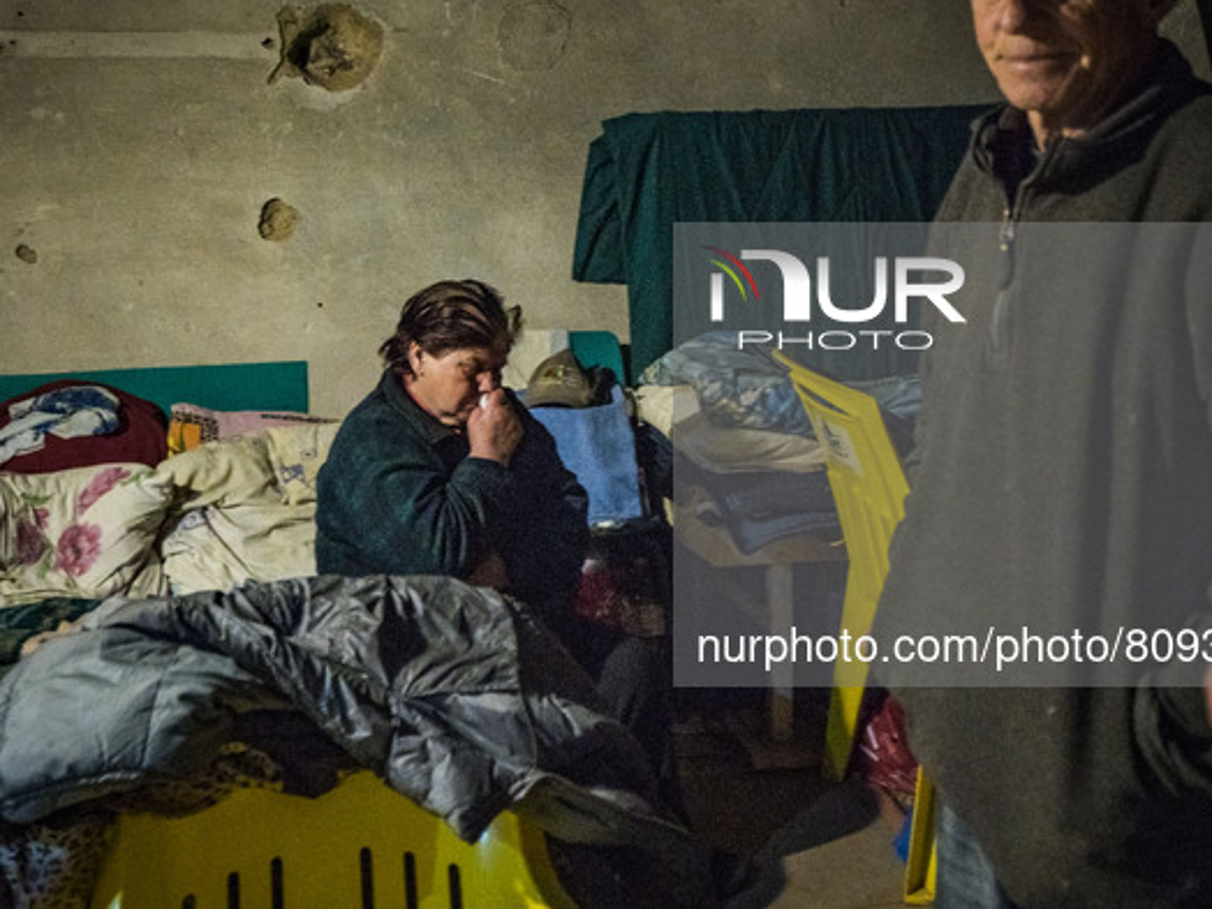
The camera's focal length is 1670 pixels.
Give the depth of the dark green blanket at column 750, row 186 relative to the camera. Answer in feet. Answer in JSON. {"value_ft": 12.7}
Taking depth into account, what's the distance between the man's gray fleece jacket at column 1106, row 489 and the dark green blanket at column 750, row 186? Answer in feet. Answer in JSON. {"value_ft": 8.0}
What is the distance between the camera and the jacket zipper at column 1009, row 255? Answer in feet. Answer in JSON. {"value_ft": 5.3}
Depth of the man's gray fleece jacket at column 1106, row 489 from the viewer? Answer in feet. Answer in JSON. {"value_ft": 5.0}
